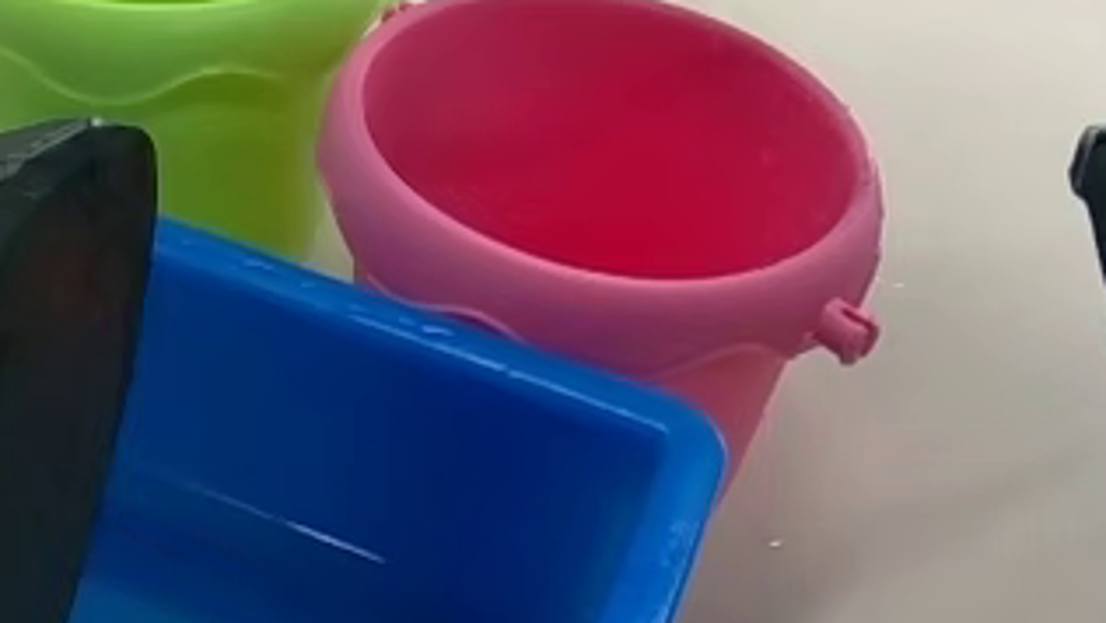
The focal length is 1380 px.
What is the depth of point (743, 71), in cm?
30.2
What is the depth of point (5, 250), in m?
0.07
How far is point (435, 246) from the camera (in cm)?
23.3
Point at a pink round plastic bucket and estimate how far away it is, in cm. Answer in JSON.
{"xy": [593, 173], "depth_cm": 32.6}
